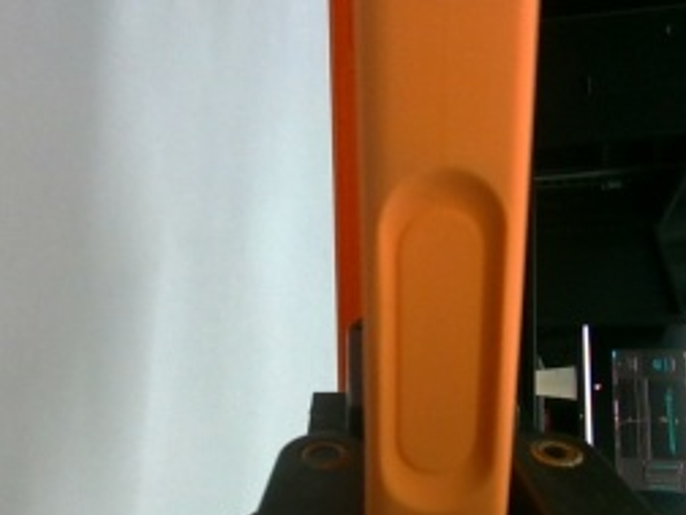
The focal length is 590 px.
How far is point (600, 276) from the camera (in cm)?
171.0
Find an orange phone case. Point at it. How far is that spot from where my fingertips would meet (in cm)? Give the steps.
Where the fingertips would meet: at (405, 360), depth ~ 11.2 cm
Orange phone case: at (445, 50), depth ~ 4.0 cm
Forward = object depth - fingertip depth = 4.0 - 11.2 = -7.2 cm
Right of the fingertips ~ -0.3 cm
Down from the fingertips ~ -2.5 cm
Distance = sqrt(forward**2 + right**2 + down**2) = sqrt((-7.2)**2 + (-0.3)**2 + (-2.5)**2) = 7.6 cm
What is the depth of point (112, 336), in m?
0.169
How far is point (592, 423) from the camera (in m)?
1.580
